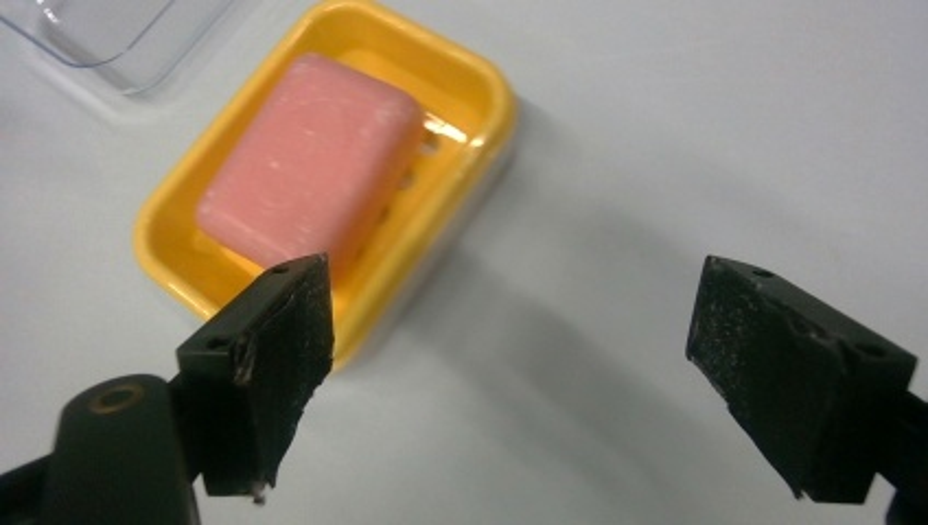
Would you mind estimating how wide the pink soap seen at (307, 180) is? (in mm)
around 55 millimetres
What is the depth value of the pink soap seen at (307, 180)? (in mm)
around 158 millimetres
